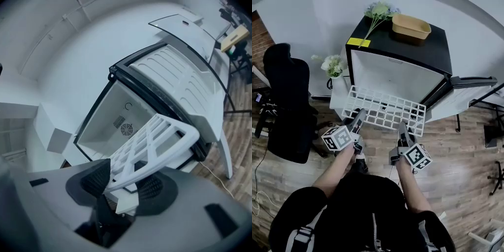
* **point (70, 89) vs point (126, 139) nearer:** Point (126, 139).
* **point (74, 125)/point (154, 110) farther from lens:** Point (74, 125).
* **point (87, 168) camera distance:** 71 mm.
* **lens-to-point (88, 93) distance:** 718 mm.
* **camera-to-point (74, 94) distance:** 733 mm.
